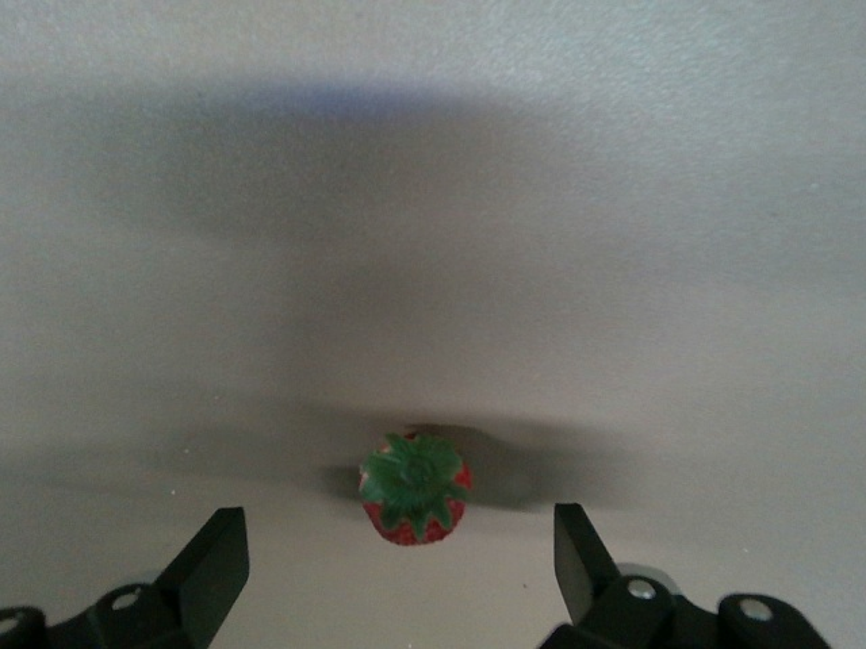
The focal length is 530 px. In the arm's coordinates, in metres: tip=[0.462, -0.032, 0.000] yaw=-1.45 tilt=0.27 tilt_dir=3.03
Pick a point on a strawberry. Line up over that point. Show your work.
Strawberry: pixel (416, 480)
Going straight down, the gripper lands at: (401, 517)
Gap right in the image ≈ 0.007 m
Gap up in the image ≈ 0.026 m
Image right, in the arm's axes = (cos(yaw), sin(yaw)) = (cos(-1.45), sin(-1.45)) = (0.121, -0.993)
Image up, in the arm's axes = (-sin(yaw), cos(yaw)) = (0.993, 0.121)
Move = gap right × image right + gap up × image up = 0.007 × (0.121, -0.993) + 0.026 × (0.993, 0.121) = (0.027, -0.004) m
Target = tip + move = (0.462, -0.032) + (0.027, -0.004) = (0.489, -0.036) m
Distance to move = √(0.027² + (-0.004)²) = 0.027 m
Already lined up (within 0.02 m)? 0.027 ≥ 0.02, so no
